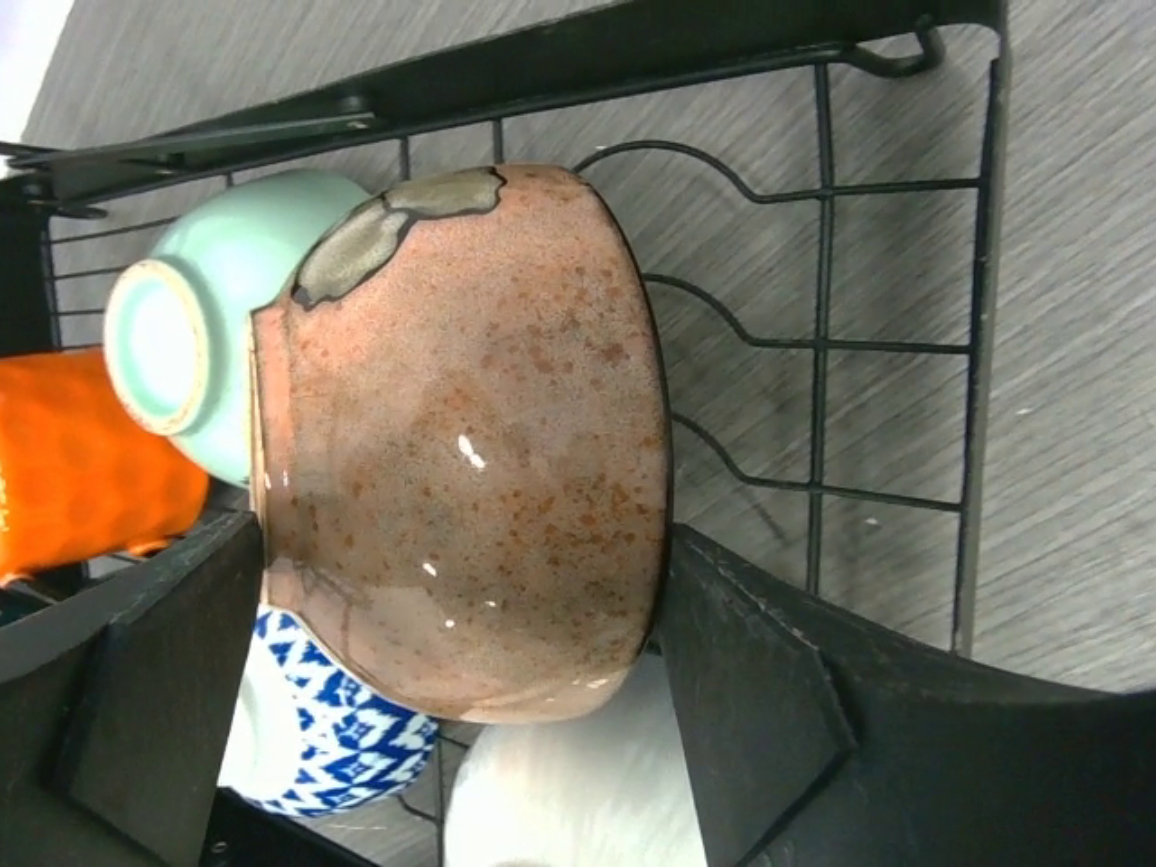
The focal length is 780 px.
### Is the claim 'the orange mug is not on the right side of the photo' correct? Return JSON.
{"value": "yes"}

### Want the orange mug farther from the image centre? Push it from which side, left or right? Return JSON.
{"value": "right"}

